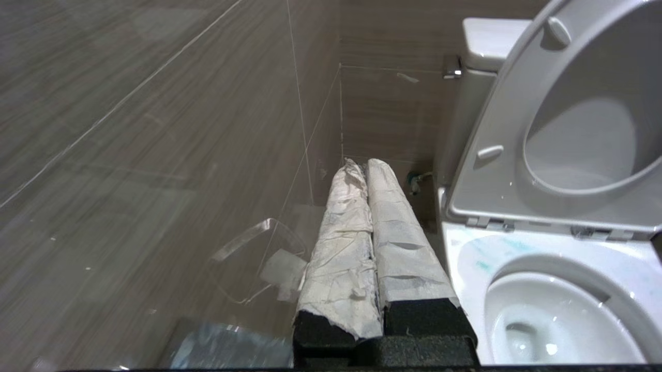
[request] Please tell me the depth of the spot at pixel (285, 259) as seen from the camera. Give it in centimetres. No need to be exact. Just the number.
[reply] 61
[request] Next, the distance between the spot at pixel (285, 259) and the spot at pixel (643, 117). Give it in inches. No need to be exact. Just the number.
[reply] 24
